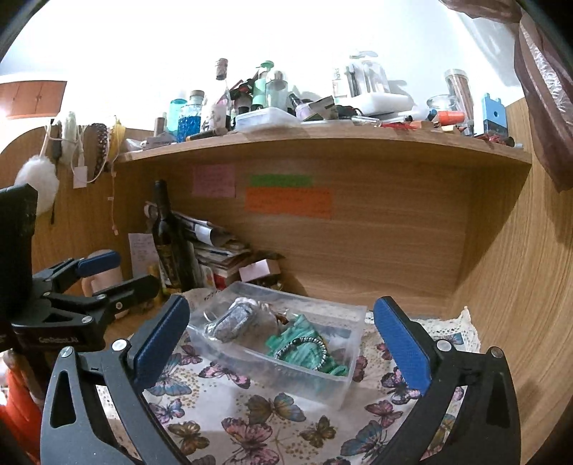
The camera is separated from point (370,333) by 35.0 centimeters.
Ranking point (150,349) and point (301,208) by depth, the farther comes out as point (301,208).
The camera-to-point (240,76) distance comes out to 44.8 centimeters.
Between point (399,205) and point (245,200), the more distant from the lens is point (245,200).
